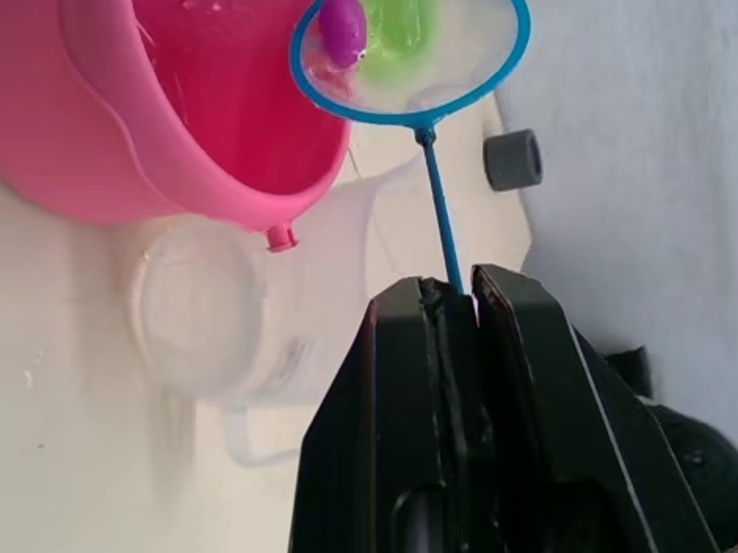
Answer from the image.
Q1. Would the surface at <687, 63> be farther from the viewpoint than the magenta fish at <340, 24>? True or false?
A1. True

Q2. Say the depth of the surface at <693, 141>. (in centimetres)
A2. Depth: 73.3 centimetres.

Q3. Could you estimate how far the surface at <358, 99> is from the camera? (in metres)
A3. 0.205 metres, roughly.

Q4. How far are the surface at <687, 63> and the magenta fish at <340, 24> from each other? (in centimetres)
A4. Close to 62.7 centimetres.

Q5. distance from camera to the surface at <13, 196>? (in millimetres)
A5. About 214 millimetres.

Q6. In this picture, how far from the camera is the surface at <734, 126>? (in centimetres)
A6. Roughly 70.5 centimetres.

